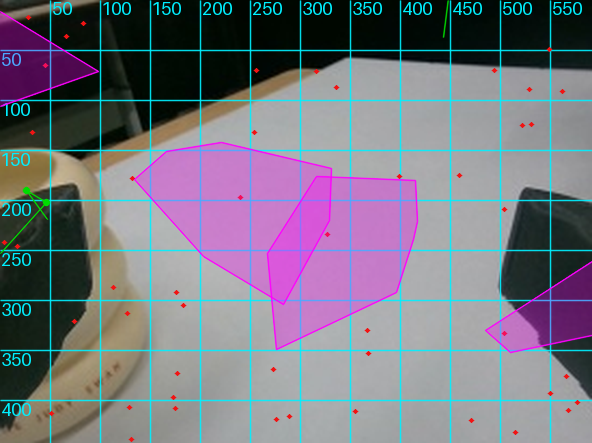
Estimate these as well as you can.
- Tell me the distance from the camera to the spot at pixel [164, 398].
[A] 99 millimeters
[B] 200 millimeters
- B
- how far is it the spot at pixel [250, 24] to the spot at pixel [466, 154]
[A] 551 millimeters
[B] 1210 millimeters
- B
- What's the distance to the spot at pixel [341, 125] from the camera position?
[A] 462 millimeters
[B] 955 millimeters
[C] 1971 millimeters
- A
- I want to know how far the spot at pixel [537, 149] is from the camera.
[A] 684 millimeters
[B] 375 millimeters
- B
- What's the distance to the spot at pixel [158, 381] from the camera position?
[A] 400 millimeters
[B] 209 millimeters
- B
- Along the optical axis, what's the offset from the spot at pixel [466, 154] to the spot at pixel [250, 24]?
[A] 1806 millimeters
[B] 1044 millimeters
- B
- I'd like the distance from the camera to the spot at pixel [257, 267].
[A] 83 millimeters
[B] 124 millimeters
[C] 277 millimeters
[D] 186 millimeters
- C
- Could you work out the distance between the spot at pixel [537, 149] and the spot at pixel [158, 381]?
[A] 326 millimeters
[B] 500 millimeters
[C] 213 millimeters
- A
